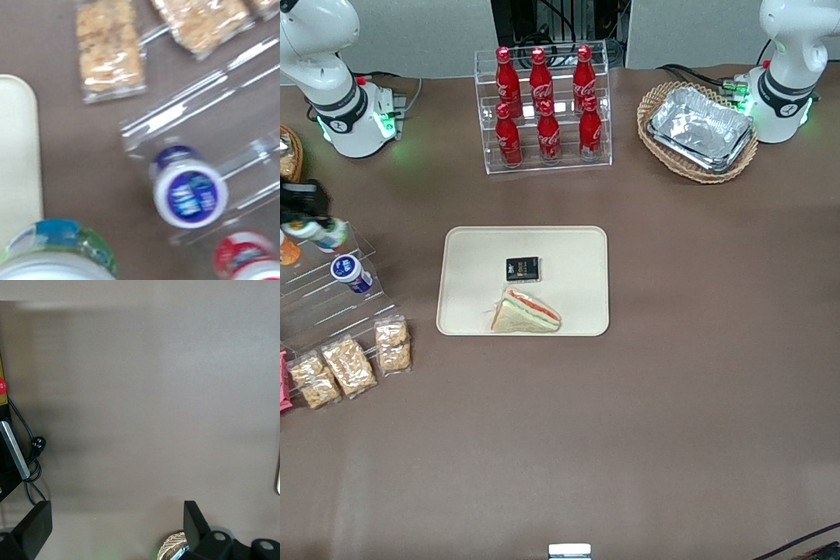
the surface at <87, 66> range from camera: 50.9 cm
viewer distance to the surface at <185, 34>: 51.6 cm
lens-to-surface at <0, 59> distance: 55.0 cm
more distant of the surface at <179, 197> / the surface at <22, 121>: the surface at <22, 121>
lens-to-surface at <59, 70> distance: 55.6 cm
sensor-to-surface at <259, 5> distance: 50.1 cm
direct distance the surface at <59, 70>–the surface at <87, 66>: 6.0 cm
